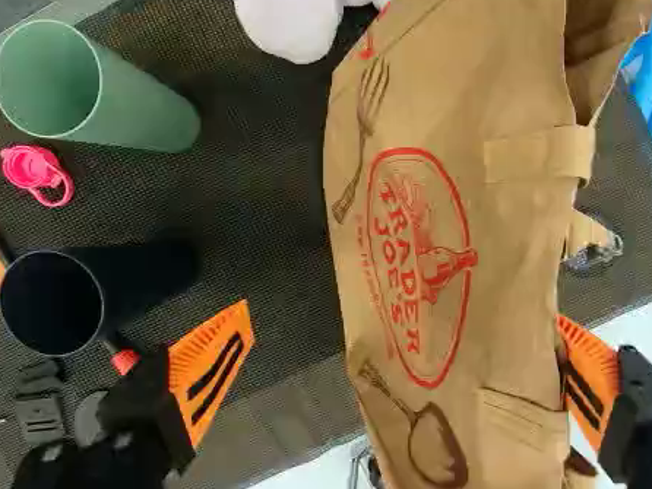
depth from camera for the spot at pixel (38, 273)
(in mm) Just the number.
351

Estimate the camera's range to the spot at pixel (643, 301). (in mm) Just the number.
398

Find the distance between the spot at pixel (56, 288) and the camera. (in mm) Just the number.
372

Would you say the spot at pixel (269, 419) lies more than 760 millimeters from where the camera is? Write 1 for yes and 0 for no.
0

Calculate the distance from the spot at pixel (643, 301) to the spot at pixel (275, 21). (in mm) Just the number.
549

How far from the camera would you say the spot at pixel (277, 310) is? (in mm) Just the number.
477

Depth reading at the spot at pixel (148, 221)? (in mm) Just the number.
485

